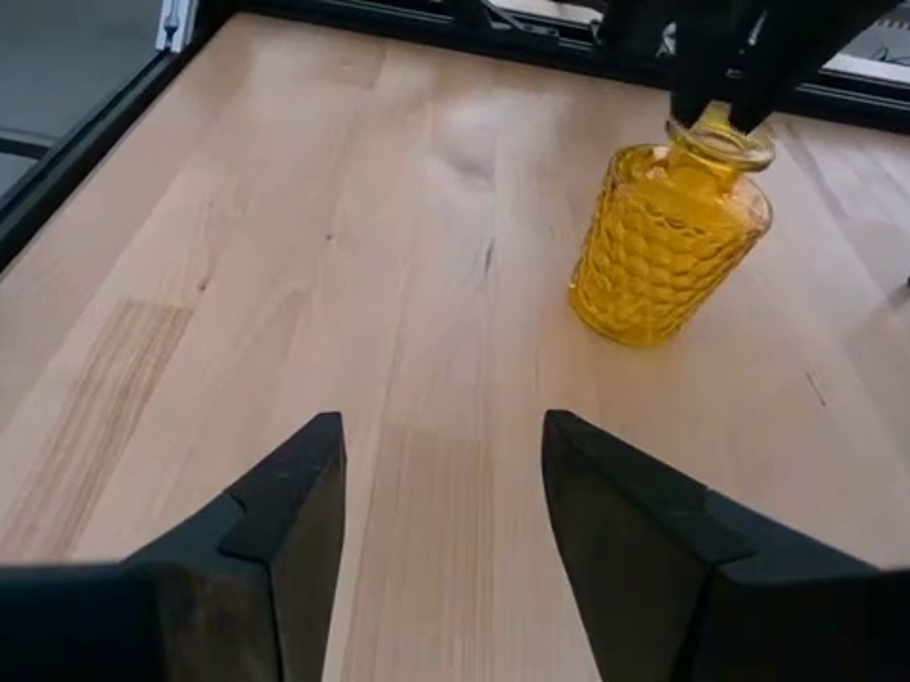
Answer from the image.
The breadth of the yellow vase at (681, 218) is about three inches.
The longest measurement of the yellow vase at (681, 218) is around four inches.
